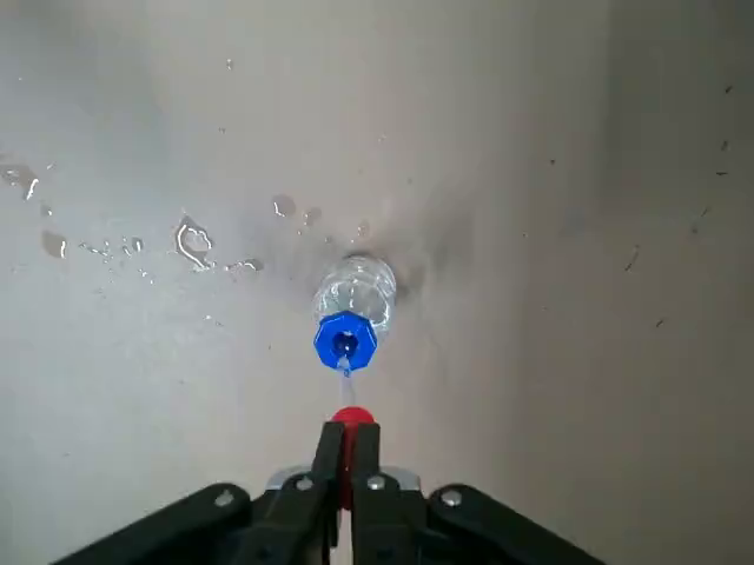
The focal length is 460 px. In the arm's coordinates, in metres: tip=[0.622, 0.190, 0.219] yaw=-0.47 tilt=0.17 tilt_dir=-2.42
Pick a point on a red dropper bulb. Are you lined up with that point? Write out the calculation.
Red dropper bulb: at (350, 417)
Where the gripper would land: (379, 312)
Gap right in the image ≈ -0.001 m
Gap up in the image ≈ 0.008 m, ignoring height (the point only appears below the landing spot because of the viewpoint)
Image right, in the arm's axes = (cos(yaw), sin(yaw)) = (cos(-0.47), sin(-0.47)) = (0.892, -0.453)
Image up, in the arm's axes = (-sin(yaw), cos(yaw)) = (0.453, 0.892)
Move = gap right · image right + gap up · image up = -0.001 · (0.892, -0.453) + 0.008 · (0.453, 0.892) = (0.003, 0.008) m
Goal = tip + move = (0.622, 0.190) + (0.003, 0.008) = (0.625, 0.198) m
Distance to move = √(0.003² + 0.008²) = 0.009 m
Lined up (within 0.02 m)? 0.009 < 0.02, so yes
